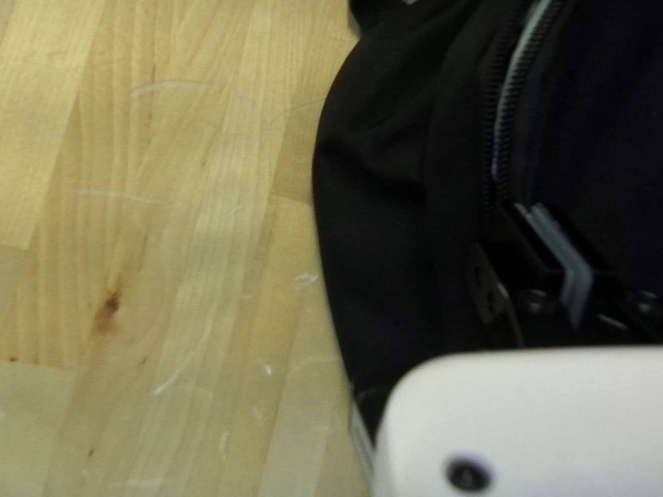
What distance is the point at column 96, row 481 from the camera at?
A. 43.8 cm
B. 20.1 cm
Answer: B. 20.1 cm
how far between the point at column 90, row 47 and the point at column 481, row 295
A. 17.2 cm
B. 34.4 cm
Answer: A. 17.2 cm
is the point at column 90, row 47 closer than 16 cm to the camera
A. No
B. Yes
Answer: A. No
